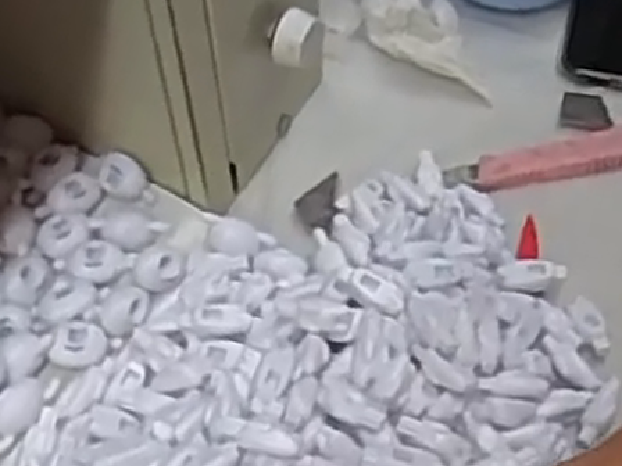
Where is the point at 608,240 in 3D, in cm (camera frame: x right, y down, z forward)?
(13.3, 0.3, 49.1)

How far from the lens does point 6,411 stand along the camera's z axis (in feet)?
1.404

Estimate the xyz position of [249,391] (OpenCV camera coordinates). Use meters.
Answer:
(-0.023, 0.058, 0.408)

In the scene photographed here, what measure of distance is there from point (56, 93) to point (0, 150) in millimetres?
36

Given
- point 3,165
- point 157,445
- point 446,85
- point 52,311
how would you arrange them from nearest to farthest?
1. point 157,445
2. point 52,311
3. point 3,165
4. point 446,85

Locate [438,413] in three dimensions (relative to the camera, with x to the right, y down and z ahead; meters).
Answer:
(0.048, 0.068, 0.419)

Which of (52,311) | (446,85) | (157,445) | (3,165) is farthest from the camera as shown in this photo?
(446,85)

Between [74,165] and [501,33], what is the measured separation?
232 mm

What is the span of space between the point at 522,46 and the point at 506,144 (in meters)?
0.070

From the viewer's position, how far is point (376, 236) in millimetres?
478

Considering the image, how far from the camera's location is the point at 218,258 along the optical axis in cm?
47.4

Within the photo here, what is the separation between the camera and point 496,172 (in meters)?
0.510

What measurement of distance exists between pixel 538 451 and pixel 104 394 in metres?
0.168

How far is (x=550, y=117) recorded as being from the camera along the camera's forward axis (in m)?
0.531

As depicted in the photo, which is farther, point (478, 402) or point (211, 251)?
point (211, 251)

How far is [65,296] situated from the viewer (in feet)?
1.476

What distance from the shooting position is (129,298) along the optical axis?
45.1 cm

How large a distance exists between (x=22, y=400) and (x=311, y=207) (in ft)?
0.503

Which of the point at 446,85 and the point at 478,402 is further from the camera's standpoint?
the point at 446,85

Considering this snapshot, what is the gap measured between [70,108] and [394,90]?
0.164 m

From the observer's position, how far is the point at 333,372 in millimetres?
419

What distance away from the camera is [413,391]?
423mm
